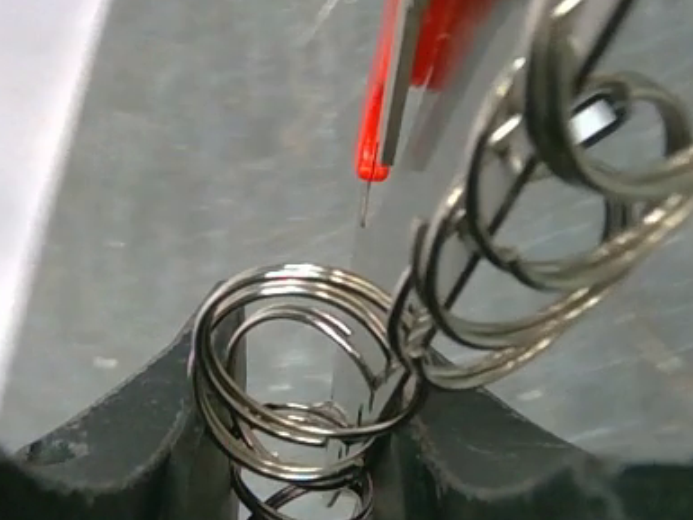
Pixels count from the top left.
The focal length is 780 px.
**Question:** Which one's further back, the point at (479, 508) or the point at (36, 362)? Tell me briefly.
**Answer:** The point at (36, 362) lies farther out.

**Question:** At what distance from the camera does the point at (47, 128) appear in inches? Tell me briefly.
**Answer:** Depth: 29.1 inches.

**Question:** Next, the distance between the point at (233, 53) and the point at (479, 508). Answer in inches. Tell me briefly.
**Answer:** 23.3 inches or so.

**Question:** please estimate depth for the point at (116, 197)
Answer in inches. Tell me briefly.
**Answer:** Estimated at 25.3 inches.

